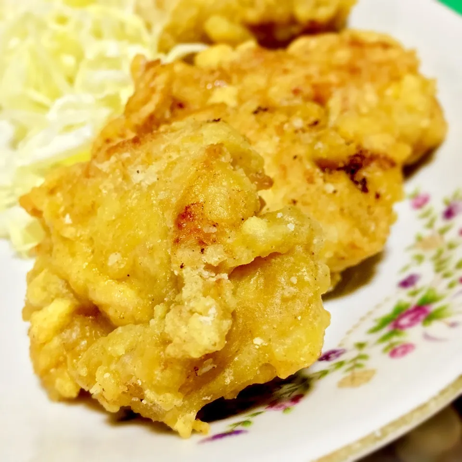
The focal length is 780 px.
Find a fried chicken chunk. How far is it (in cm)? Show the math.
Location: (309, 124)
Opposite edges: (133, 71), (419, 156)
Apparent span = √((419 - 133)² + (156 - 71)²) = 298 px
True span ≈ 5.8 cm
Distance from the camera = focal length · true span / apparent span = 780 · 5.8 / 298 = 15.2 cm
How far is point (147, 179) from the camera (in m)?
0.12
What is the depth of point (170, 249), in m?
0.12
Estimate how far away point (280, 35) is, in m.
0.19
